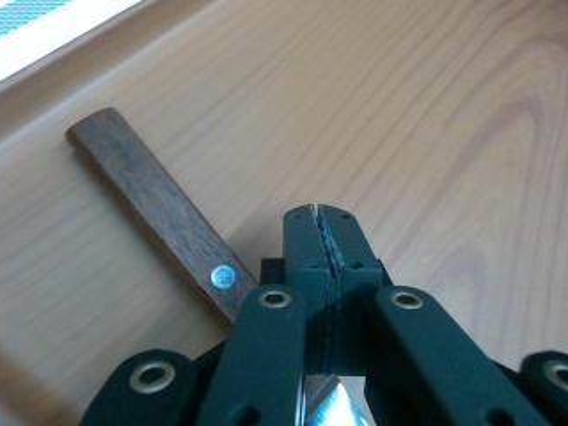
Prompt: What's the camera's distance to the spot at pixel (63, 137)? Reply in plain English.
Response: 114 millimetres.

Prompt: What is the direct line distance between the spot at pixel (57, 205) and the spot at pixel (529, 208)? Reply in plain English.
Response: Approximately 167 millimetres.

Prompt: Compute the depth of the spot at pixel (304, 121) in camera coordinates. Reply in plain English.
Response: Close to 142 millimetres.

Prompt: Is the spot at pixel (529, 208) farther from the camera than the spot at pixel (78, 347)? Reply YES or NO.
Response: YES

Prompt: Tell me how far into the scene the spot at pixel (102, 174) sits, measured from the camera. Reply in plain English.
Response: The camera is 110 millimetres from the spot at pixel (102, 174).

